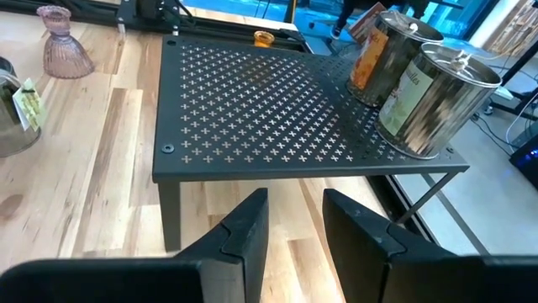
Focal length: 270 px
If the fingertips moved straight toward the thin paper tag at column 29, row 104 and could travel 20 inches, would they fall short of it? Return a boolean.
false
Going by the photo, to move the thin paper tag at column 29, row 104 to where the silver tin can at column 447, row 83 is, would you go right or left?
right
